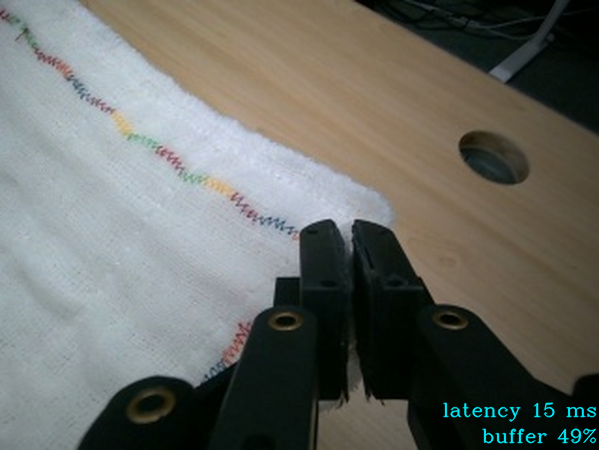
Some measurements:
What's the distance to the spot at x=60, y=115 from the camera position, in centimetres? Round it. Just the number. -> 16
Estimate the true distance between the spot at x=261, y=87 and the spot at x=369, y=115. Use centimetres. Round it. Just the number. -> 8
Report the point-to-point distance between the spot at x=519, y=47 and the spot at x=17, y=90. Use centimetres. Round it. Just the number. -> 180
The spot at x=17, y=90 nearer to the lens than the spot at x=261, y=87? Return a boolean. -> true
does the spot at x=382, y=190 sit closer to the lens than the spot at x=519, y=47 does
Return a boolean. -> true
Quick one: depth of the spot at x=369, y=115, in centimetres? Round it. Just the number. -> 28
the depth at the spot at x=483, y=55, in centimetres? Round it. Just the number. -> 155
